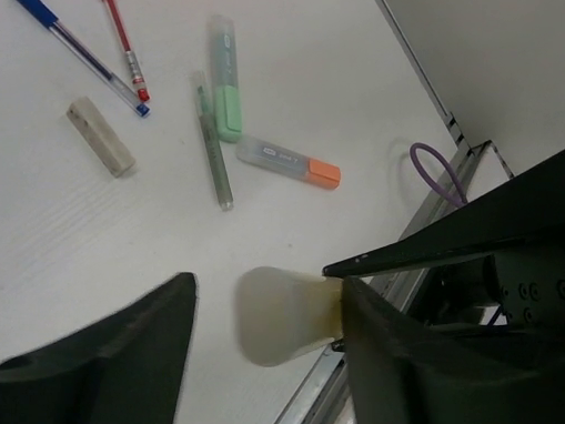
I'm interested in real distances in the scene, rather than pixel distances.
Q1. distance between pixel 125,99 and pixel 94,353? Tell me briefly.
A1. Straight-line distance, pixel 125,99 to pixel 94,353: 28.5 centimeters.

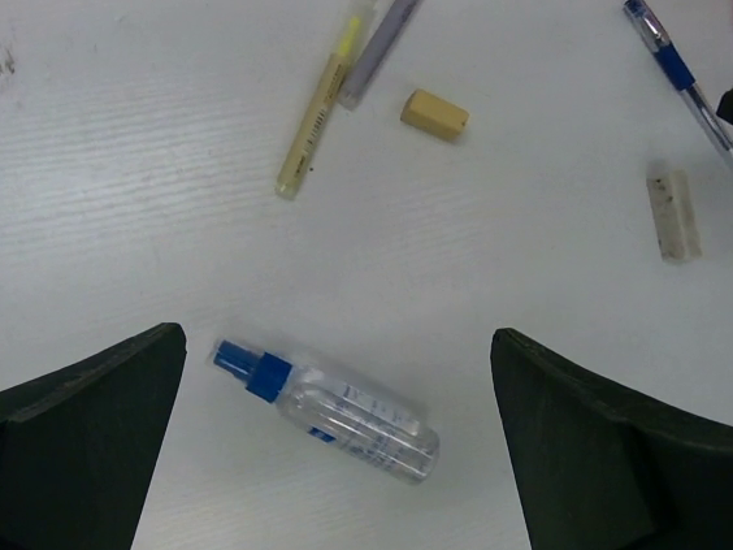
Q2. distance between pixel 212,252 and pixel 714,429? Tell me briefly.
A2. Straight-line distance, pixel 212,252 to pixel 714,429: 23.7 centimeters.

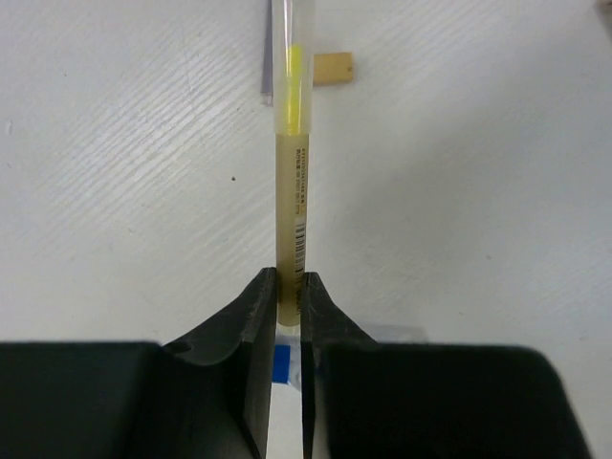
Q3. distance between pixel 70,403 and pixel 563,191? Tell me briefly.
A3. Straight-line distance, pixel 70,403 to pixel 563,191: 25.3 centimeters.

